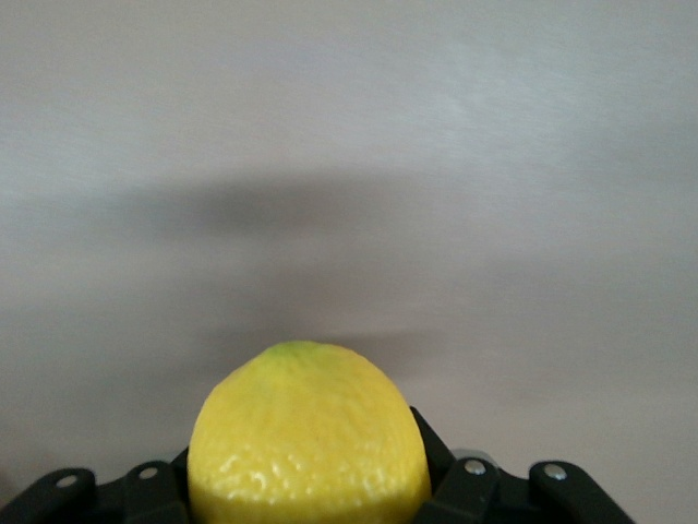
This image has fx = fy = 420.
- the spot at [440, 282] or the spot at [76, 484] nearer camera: the spot at [76, 484]
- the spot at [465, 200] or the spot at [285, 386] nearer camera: the spot at [285, 386]
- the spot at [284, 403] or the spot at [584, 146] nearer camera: the spot at [284, 403]
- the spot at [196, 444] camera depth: 11.2 cm
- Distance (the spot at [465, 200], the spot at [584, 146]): 6.2 cm
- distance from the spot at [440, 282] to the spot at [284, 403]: 13.5 cm
